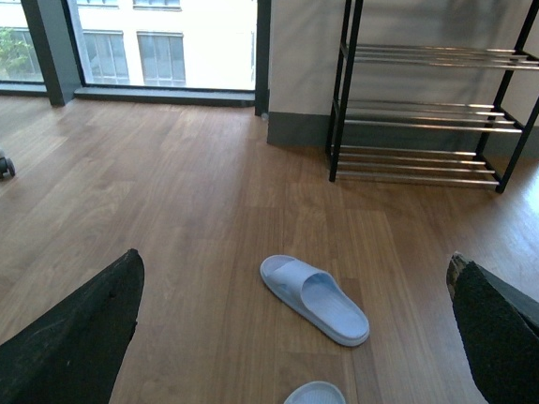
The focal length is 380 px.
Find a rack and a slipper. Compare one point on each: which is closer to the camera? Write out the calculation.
Rack: pixel (413, 165), depth ≈ 115.8 cm
Slipper: pixel (306, 287), depth ≈ 70.0 cm
Compare the depths: 70.0 < 115.8
Answer: slipper
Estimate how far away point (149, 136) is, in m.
1.32
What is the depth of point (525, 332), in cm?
7.2
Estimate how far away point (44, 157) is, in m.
1.17
